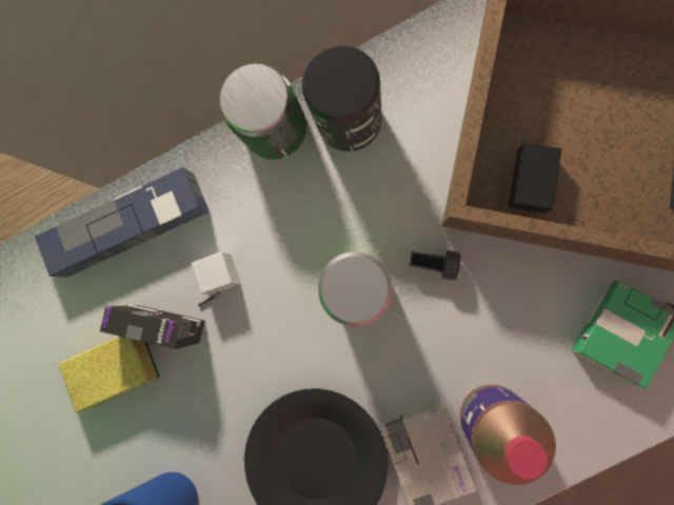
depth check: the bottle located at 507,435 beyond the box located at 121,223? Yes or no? No.
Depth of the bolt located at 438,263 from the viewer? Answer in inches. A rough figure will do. 22 inches.
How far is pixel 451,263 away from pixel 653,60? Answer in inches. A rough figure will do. 12 inches.
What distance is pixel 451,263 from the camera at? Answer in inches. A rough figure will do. 21 inches.
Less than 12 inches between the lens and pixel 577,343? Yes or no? No.
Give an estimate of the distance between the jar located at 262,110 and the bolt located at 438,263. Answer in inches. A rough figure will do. 9 inches.
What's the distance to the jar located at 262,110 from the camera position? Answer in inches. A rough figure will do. 20 inches.
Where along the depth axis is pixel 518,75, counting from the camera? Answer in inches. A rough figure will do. 23 inches.
